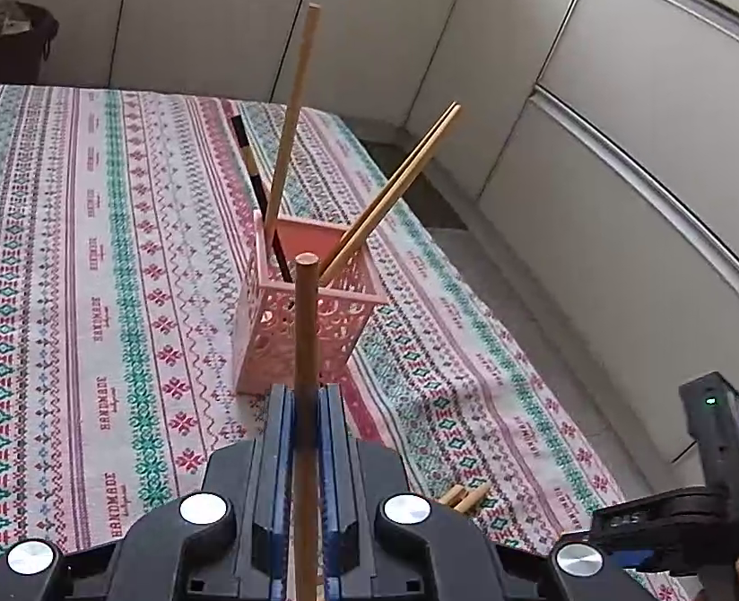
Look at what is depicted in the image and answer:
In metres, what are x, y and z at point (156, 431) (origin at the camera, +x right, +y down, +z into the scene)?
(-0.129, 0.083, 0.317)

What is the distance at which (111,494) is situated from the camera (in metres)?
0.274

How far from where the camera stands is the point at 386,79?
1.384 meters

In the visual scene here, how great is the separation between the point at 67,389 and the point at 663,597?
0.460 meters

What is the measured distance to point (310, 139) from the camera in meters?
0.681

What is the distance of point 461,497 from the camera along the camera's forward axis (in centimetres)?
36.5

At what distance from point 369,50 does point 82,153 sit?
0.990 meters

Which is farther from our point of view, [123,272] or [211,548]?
[123,272]

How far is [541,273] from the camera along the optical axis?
43.89 inches

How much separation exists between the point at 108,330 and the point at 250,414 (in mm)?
117

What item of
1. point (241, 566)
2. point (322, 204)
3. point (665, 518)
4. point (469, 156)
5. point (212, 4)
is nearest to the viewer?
point (241, 566)

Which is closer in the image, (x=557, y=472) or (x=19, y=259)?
(x=19, y=259)

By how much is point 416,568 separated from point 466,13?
1.421m

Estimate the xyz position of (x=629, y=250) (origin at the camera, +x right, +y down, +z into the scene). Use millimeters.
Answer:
(469, -83, 916)

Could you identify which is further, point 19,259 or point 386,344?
point 386,344

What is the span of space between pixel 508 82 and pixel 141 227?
97.1 cm

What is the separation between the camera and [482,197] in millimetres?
1261

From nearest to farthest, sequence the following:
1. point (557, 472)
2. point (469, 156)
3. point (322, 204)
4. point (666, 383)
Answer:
point (557, 472) < point (322, 204) < point (666, 383) < point (469, 156)

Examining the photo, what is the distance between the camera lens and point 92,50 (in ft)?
3.320

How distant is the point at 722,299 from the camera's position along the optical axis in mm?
755

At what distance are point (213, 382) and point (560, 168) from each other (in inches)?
35.46

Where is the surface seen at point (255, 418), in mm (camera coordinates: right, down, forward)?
(-75, 79, 358)

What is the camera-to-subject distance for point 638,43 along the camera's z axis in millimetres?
850
